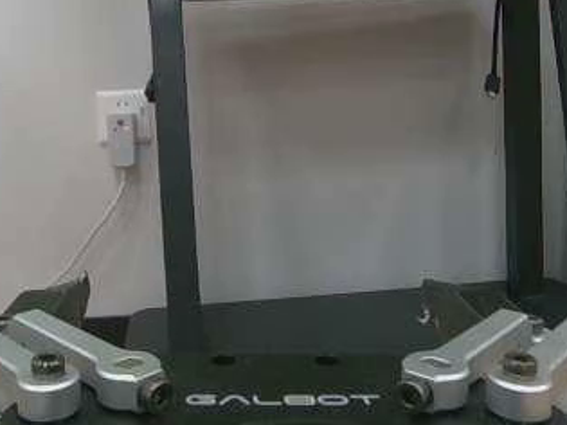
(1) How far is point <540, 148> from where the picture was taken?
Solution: ~1072 mm
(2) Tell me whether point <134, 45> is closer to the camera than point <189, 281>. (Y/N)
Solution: N
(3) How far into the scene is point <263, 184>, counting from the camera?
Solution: ~1160 mm
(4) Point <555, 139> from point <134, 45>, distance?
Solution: ~678 mm
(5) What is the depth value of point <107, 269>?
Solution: ~1165 mm
